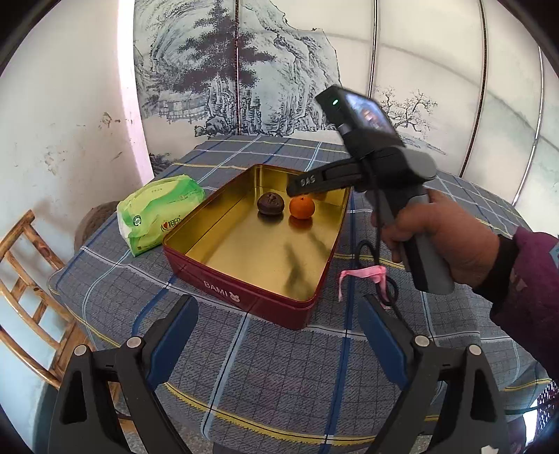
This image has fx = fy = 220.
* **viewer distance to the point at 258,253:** 27.3 centimeters
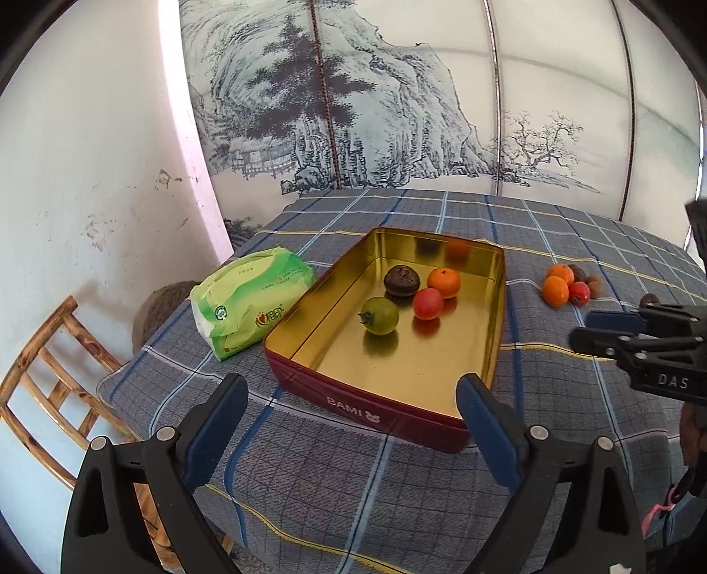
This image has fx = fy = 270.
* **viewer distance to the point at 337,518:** 13.7 centimeters
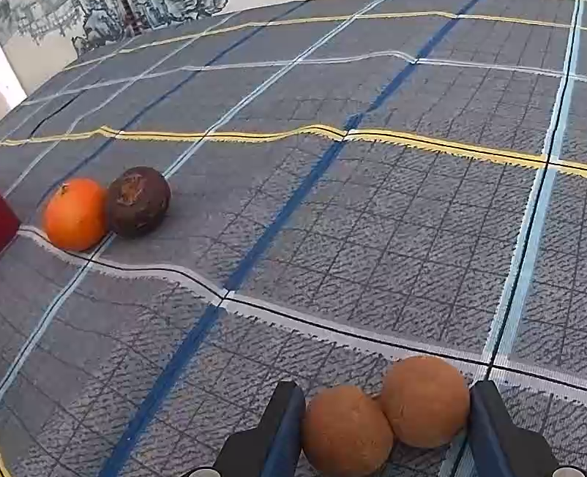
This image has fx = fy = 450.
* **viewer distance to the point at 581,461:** 9.2 centimeters
